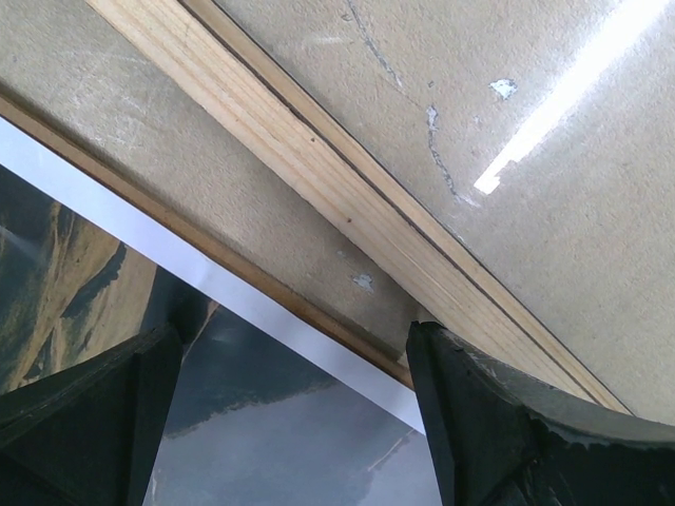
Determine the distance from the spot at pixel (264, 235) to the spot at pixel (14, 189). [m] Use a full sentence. The distance separating the spot at pixel (264, 235) and the spot at pixel (14, 189) is roughly 0.076 meters.
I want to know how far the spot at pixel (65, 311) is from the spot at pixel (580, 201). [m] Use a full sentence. The spot at pixel (65, 311) and the spot at pixel (580, 201) sit about 0.171 meters from each other.
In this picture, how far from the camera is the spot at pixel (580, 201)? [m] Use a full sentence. From the lens, the spot at pixel (580, 201) is about 0.145 meters away.
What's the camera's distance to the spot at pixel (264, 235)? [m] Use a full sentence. From the viewpoint of this photo, the spot at pixel (264, 235) is 0.145 meters away.
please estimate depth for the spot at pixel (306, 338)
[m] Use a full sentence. Relative to the camera, the spot at pixel (306, 338) sits at a depth of 0.153 meters.
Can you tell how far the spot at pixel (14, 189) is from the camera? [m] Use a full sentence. From the lens, the spot at pixel (14, 189) is about 0.131 meters away.
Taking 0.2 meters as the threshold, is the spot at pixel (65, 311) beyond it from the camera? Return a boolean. False
